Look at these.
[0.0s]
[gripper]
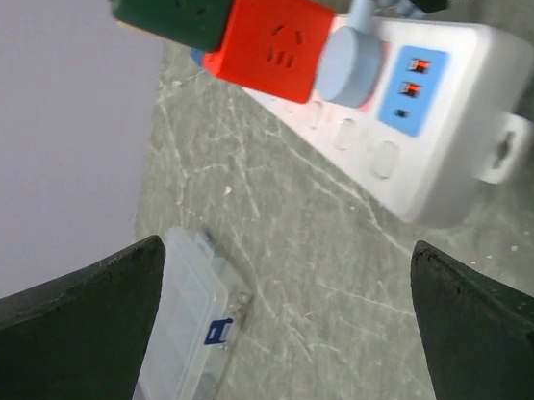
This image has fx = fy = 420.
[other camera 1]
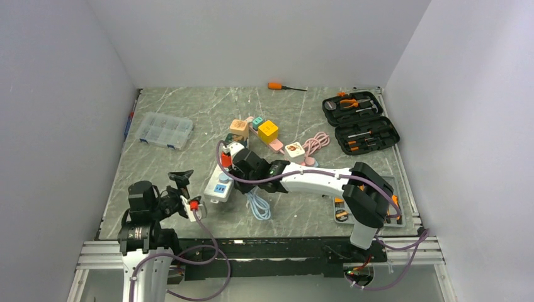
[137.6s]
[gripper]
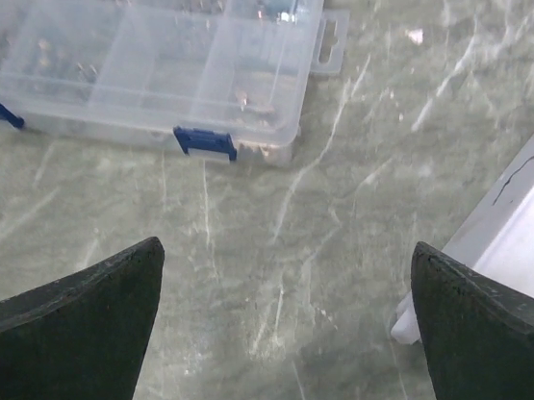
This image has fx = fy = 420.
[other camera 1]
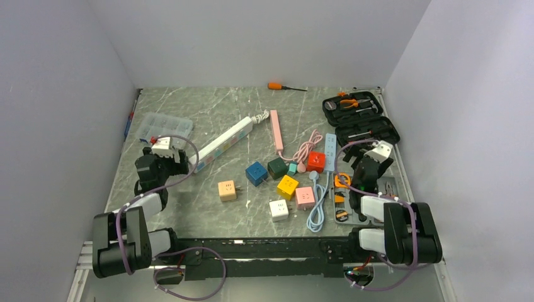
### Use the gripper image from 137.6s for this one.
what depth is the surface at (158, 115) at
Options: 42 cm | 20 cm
20 cm

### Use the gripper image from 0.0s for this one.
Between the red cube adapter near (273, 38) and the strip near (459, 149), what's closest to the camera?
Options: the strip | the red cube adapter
the strip

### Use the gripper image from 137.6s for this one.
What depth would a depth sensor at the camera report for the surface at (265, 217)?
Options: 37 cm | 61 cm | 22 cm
22 cm

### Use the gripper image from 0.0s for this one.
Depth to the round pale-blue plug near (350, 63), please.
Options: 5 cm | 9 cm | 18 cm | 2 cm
18 cm

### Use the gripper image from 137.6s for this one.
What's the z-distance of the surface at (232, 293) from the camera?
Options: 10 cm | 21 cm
21 cm

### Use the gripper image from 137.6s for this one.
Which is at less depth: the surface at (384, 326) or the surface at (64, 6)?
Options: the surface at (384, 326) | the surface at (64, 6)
the surface at (384, 326)

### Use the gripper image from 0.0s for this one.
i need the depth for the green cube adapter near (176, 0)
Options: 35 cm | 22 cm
22 cm

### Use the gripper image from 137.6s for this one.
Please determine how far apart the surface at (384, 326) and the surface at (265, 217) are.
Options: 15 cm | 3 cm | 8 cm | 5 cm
8 cm

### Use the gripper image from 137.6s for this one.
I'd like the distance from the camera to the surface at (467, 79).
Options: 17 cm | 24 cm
24 cm

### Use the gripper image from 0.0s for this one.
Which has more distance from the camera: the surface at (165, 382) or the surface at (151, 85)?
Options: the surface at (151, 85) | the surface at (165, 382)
the surface at (151, 85)

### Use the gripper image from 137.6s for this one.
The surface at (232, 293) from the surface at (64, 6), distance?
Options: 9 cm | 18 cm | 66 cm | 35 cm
18 cm

